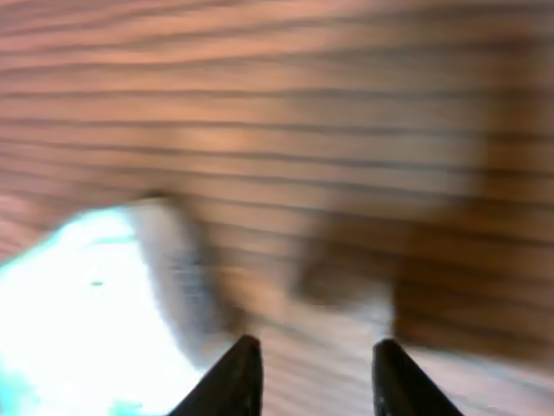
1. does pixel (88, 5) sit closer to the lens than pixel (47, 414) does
Yes
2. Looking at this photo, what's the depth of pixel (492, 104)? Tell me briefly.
Somewhere near 7.5 cm.
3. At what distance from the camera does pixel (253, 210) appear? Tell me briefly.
Approximately 10.7 cm.
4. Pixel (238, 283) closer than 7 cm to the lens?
No
